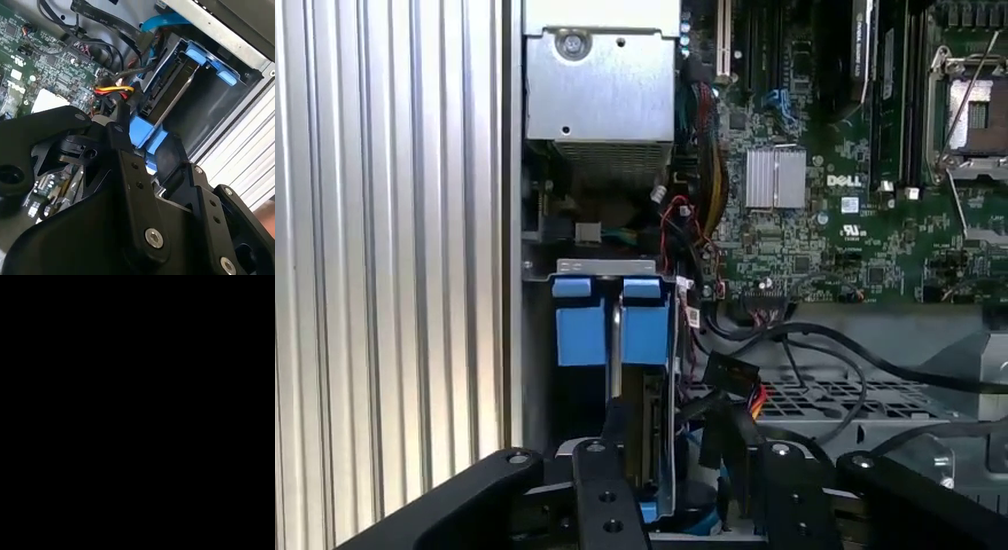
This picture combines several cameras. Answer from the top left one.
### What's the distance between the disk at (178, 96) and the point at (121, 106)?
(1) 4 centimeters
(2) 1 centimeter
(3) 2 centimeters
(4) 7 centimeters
(4)

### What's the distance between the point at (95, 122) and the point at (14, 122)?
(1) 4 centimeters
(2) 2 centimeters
(1)

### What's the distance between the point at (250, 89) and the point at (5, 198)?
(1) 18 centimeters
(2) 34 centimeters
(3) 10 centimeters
(1)

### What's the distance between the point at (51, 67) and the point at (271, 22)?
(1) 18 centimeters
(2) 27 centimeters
(2)

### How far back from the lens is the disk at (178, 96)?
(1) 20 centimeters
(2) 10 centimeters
(1)

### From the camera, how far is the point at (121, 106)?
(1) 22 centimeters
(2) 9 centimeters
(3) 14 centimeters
(3)

